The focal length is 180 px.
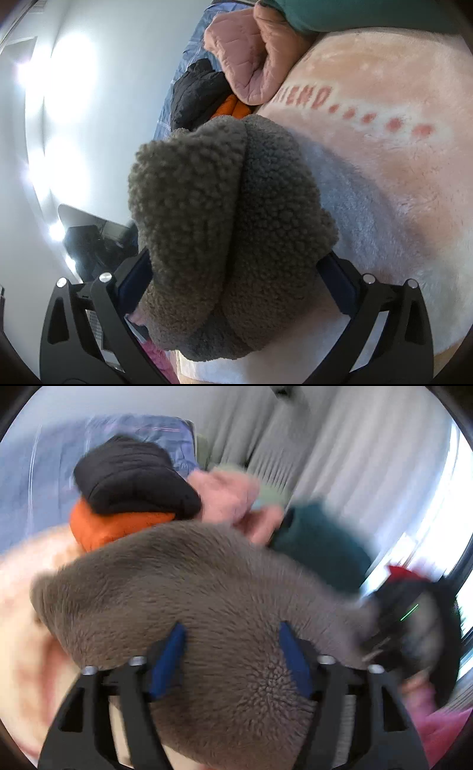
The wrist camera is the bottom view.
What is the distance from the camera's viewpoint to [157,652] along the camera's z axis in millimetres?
81

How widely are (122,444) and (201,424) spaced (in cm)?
102.0

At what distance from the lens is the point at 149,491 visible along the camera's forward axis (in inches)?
11.00

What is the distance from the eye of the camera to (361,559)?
0.325 m

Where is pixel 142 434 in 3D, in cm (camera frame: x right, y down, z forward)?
(-48.1, -74.8, 63.8)

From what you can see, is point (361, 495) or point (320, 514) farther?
point (361, 495)

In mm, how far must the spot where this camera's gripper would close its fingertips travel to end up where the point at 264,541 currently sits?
318

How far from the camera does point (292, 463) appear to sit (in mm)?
862

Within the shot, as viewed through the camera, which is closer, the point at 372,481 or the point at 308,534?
the point at 308,534

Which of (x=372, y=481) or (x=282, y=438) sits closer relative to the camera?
(x=372, y=481)

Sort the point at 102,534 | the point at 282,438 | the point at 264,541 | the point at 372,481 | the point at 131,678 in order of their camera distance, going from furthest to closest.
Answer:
the point at 282,438
the point at 372,481
the point at 264,541
the point at 102,534
the point at 131,678

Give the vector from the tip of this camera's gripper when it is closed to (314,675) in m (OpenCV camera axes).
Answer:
(0.038, 0.011, -0.062)

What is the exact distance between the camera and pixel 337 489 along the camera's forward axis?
79.3 cm

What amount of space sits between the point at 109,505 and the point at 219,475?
244mm

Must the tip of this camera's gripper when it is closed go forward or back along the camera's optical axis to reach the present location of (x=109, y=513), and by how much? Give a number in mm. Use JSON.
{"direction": "forward", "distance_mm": 126}

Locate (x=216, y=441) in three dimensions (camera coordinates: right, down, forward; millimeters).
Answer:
(-131, -961, 1019)

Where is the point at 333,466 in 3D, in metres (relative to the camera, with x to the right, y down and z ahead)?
(0.545, -0.606, 0.745)

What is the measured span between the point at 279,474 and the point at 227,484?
76.1 centimetres

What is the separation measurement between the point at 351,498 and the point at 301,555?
0.714 metres

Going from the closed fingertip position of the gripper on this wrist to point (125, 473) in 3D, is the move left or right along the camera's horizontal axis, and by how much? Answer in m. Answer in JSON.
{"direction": "left", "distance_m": 0.200}

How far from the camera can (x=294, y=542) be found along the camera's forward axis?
1.295 feet

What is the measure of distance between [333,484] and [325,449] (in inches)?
8.49

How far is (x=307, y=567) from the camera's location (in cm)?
39.6

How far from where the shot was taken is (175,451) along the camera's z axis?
796mm

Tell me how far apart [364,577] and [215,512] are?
358 millimetres

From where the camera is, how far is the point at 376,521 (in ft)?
2.333

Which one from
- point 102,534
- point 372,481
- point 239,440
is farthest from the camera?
point 239,440
